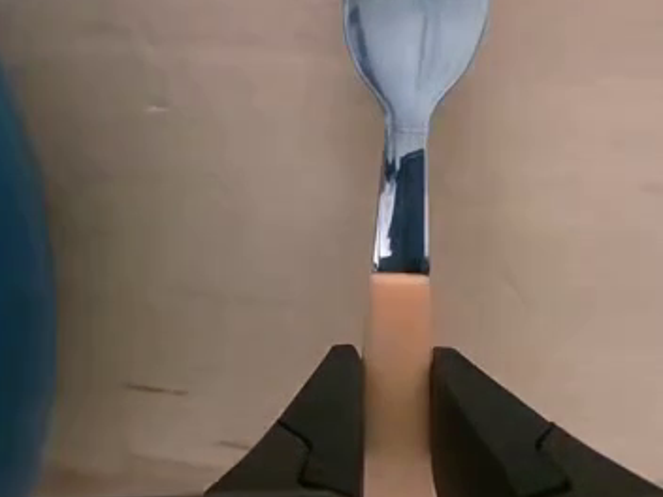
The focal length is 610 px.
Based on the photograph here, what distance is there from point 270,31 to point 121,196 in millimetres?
45

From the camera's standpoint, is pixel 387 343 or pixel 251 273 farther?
pixel 251 273

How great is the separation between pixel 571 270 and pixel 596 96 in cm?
3.3

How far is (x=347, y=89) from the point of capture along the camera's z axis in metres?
0.118

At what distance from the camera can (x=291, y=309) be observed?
0.415 ft

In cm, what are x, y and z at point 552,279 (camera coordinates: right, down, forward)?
(4.4, 0.6, 11.8)

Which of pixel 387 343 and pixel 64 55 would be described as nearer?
pixel 387 343

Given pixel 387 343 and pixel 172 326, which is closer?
pixel 387 343

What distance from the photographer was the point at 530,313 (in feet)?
0.393

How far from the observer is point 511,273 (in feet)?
0.391

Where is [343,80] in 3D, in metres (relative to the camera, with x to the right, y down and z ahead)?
(0.002, -0.032, 0.118)

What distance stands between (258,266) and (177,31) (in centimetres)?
4.9

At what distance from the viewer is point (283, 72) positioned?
0.120m

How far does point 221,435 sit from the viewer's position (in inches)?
5.23

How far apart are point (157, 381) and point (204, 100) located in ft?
0.199

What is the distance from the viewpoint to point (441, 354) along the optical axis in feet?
0.329

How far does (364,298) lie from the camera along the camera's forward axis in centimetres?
12.4

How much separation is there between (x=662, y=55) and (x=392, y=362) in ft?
0.245

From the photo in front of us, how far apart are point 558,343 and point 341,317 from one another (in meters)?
0.044

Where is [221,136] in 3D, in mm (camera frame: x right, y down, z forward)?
(-22, -22, 124)

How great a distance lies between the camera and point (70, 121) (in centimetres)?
12.7
